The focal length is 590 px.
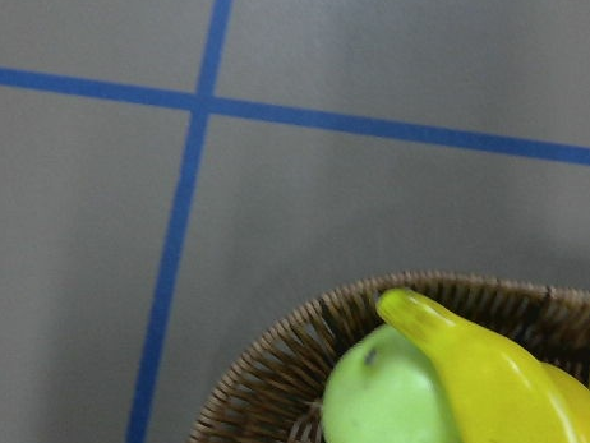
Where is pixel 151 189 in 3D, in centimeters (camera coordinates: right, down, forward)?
(-7.7, -1.7, 31.9)

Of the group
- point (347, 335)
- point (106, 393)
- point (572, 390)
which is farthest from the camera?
point (106, 393)

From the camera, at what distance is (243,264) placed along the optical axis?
313mm

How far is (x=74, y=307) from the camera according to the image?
314mm

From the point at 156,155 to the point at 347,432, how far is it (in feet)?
0.574

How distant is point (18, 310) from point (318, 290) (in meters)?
0.157

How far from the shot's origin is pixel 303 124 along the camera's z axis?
0.320m

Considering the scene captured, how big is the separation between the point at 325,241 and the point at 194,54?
0.126 metres

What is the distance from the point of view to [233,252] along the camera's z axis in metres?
0.314

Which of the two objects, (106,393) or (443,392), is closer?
(443,392)

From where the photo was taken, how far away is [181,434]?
30.5 cm

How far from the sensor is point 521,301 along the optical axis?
268mm

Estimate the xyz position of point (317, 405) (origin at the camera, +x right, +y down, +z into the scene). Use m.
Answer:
(0.011, 0.093, 0.298)

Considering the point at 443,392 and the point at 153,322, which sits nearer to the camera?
the point at 443,392

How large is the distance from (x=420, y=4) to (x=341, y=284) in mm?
162

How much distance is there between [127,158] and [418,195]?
15.8 centimetres

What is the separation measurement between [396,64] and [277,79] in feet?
0.217

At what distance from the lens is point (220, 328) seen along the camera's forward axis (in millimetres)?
310

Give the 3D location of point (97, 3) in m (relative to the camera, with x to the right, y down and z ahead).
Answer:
(-0.109, -0.121, 0.332)

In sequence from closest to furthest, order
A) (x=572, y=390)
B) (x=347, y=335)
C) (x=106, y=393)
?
(x=572, y=390)
(x=347, y=335)
(x=106, y=393)

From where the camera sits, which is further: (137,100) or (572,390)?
(137,100)

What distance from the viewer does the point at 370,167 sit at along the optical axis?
0.316m

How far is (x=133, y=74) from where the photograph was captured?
32.6 centimetres
